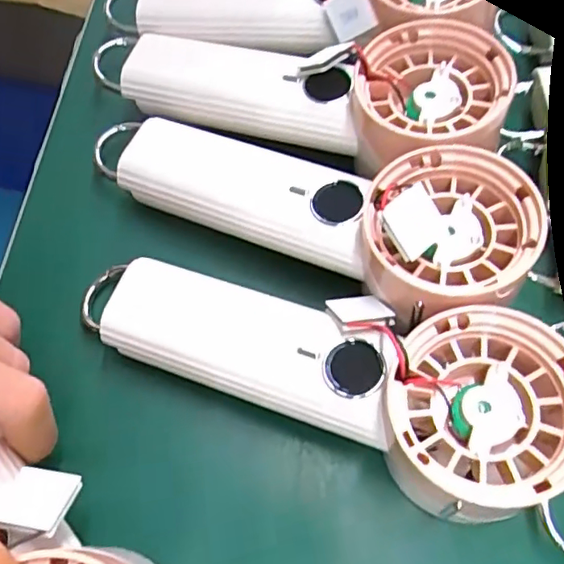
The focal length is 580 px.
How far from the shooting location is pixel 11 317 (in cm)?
21.5

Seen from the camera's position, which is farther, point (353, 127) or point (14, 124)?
point (14, 124)

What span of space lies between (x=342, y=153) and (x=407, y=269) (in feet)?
0.266

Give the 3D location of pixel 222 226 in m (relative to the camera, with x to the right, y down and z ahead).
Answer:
(-0.026, -0.024, 0.254)

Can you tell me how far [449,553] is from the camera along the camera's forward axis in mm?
221

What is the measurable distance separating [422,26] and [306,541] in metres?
0.219

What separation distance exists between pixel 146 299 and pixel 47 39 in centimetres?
52.2

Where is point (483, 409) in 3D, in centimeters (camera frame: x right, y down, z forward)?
(6.6, 4.2, 19.0)

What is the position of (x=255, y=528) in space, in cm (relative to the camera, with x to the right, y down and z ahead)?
(-1.0, 9.8, 23.0)

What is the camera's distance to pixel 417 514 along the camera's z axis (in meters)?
0.224

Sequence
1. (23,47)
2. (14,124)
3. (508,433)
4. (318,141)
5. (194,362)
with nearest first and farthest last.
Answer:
1. (508,433)
2. (194,362)
3. (318,141)
4. (23,47)
5. (14,124)

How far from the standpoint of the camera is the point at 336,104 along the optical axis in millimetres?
255

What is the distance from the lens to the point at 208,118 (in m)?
0.273

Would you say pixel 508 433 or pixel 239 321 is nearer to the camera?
pixel 508 433

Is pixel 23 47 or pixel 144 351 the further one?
pixel 23 47

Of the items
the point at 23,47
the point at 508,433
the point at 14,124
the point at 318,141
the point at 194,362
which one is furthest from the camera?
the point at 14,124

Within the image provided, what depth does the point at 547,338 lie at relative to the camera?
0.195m

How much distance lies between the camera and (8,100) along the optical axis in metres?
0.939

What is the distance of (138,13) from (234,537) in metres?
0.260

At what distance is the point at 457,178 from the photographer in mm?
227

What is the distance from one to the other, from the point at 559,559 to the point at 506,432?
0.065m

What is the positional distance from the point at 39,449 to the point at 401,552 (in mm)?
140

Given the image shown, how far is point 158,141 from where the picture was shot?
26.3cm
